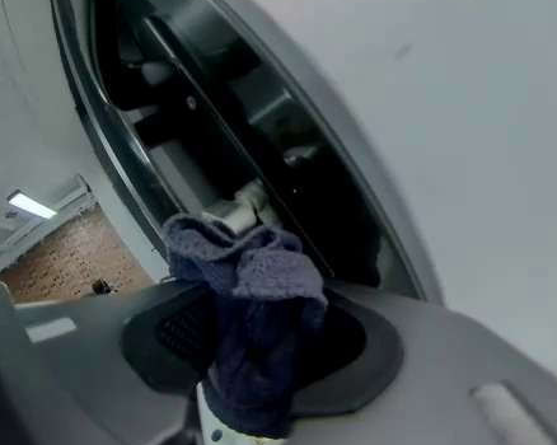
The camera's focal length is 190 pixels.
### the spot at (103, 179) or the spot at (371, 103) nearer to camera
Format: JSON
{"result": "spot at (371, 103)"}

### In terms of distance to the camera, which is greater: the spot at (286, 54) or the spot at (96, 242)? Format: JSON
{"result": "spot at (96, 242)"}

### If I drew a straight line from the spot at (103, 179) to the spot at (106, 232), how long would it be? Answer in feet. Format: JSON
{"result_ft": 4.4}

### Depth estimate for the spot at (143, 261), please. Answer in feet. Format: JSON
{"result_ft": 6.8}

